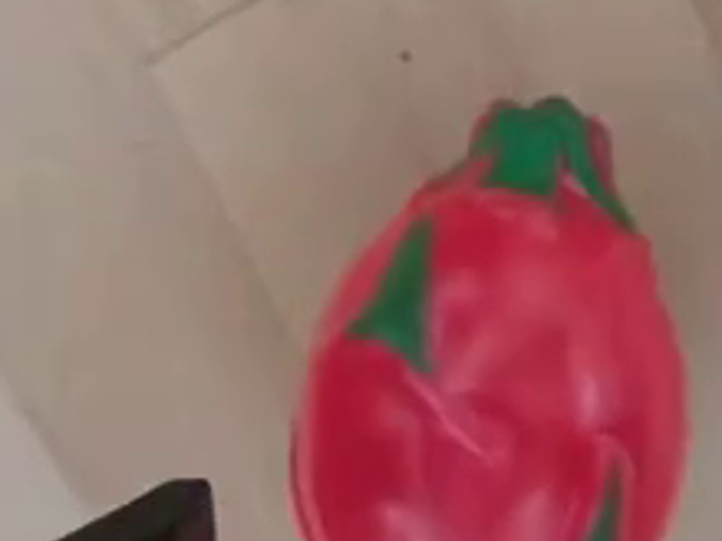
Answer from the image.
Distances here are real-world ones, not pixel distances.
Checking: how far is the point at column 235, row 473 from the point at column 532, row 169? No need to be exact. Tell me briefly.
8 centimetres
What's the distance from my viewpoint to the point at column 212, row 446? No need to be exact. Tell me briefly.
Roughly 16 centimetres.
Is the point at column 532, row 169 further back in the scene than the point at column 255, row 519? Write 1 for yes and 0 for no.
0
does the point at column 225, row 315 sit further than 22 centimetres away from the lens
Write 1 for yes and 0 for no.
0
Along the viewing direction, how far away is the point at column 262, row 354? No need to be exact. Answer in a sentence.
Its depth is about 16 centimetres.
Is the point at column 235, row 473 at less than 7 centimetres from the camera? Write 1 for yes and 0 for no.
0
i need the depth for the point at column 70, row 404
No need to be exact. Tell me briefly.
Close to 17 centimetres.
